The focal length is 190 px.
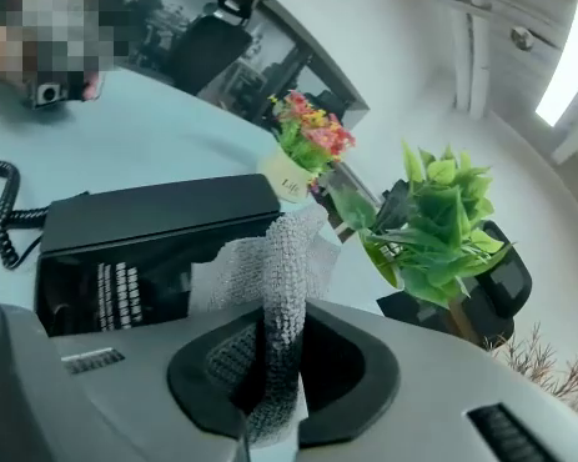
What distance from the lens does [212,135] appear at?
1.246 feet

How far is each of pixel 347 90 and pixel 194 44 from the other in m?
2.157

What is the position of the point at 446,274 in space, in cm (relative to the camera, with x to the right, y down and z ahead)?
(19.4, 6.0, 19.5)

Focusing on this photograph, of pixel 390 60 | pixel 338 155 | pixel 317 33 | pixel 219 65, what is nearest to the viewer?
pixel 338 155

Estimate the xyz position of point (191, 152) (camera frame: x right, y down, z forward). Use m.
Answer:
(-0.176, -0.135, 0.297)

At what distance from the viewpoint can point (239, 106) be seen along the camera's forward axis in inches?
75.62

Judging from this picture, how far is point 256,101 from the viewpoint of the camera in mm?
1915

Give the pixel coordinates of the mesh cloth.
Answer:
(289, 256)

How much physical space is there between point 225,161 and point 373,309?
43.8cm

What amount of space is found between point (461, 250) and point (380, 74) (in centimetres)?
276.3

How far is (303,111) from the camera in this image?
318mm

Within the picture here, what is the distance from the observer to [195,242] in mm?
131

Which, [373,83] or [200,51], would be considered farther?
[373,83]

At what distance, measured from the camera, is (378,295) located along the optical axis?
25.4 centimetres

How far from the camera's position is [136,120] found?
9.51 inches

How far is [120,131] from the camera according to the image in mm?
206

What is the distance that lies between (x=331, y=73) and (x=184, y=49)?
1855 mm

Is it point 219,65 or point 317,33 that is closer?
point 219,65
